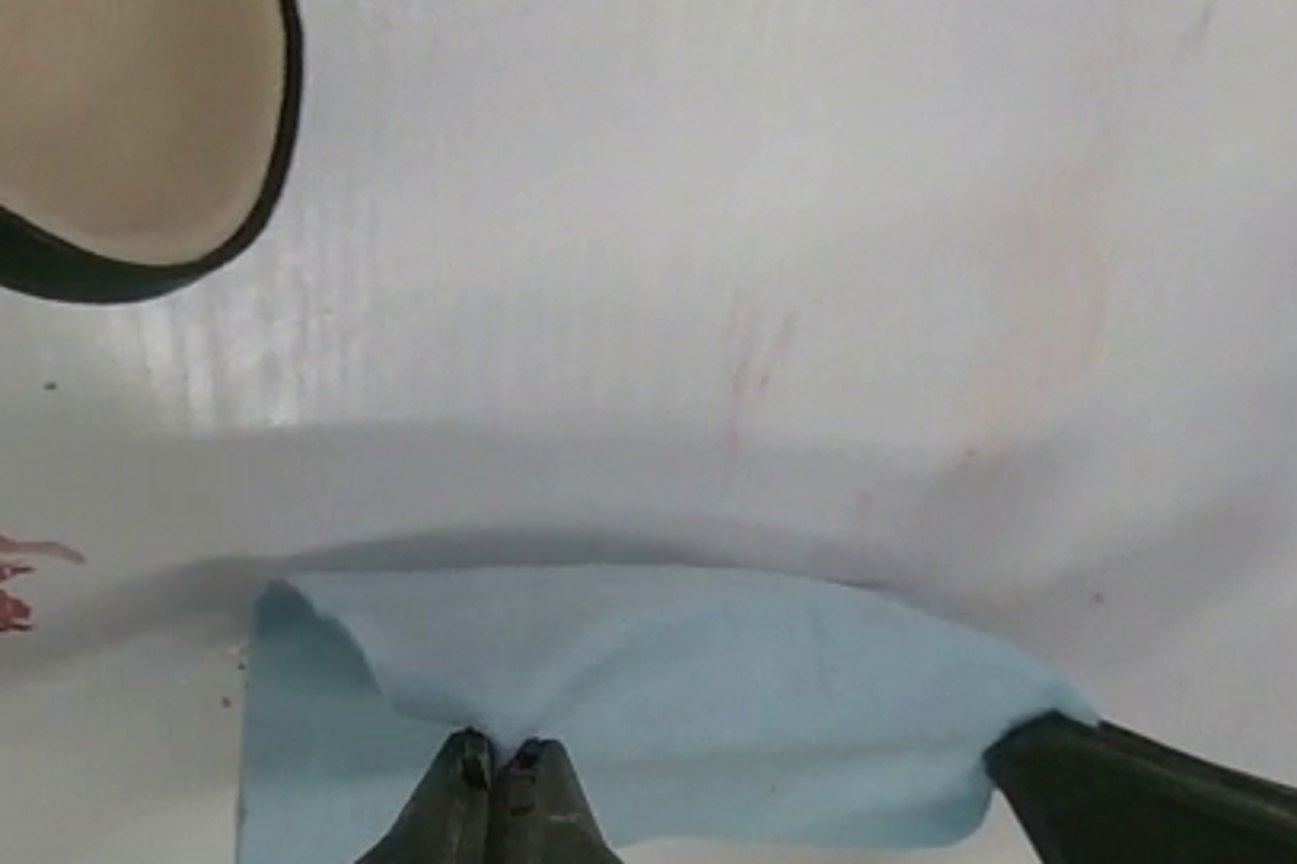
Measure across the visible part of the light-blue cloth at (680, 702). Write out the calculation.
Physical size ≈ 12.6 cm
Edges: (244, 757), (1031, 658)
Size in the image = √((1031 - 244)² + (757 - 658)²) = 793 px
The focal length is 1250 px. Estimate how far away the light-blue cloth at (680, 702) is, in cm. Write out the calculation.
Depth = focal length · physical size / size in the image = 1250 · 12.6 / 793 = 19.9 cm
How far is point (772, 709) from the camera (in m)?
0.18
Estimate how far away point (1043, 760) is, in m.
0.20
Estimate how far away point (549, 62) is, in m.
0.16
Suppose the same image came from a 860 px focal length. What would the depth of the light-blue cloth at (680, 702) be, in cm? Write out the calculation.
Depth = focal length · physical size / size in the image = 860 · 12.6 / 793 = 13.7 cm
